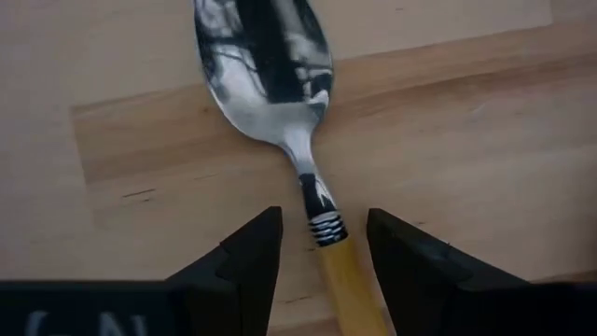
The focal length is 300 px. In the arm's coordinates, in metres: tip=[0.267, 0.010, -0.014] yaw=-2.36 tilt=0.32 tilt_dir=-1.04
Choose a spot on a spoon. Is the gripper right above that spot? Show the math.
Spoon: at (280, 84)
Going straight down, the gripper lands at: (328, 223)
Gap right in the picture ≈ -0.017 m
Gap up in the picture ≈ 0.047 m
Picture right, in the arm's axes = (cos(yaw), sin(yaw)) = (cos(-2.36), sin(-2.36)) = (-0.710, -0.704)
Picture up, in the arm's axes = (-sin(yaw), cos(yaw)) = (0.704, -0.710)
Move = gap right · picture right + gap up · picture up = -0.017 · (-0.710, -0.704) + 0.047 · (0.704, -0.710) = (0.045, -0.021) m
Target = tip + move = (0.267, 0.010) + (0.045, -0.021) = (0.312, -0.011) m
Distance to move = √(0.045² + (-0.021)²) = 0.050 m
Lined up (within 0.02 m)? 0.050 ≥ 0.02, so no
